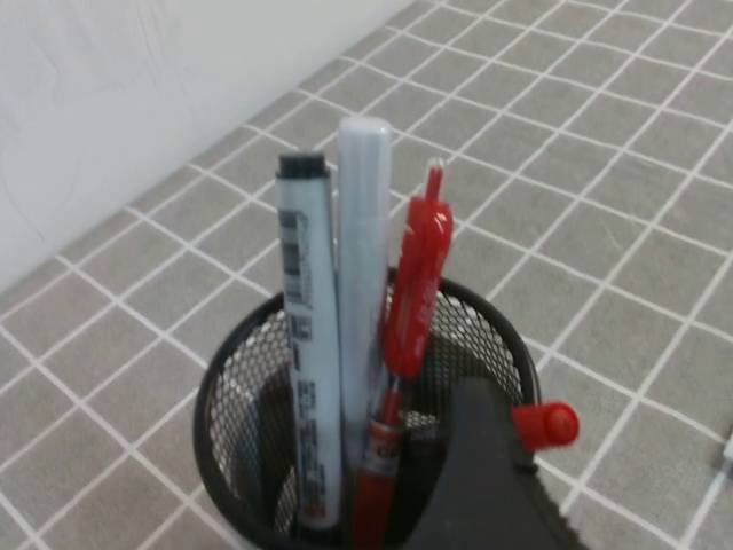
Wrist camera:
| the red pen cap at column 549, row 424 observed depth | 0.146m |
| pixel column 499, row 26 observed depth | 0.526m |
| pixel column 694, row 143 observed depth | 0.399m |
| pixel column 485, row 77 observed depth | 0.481m |
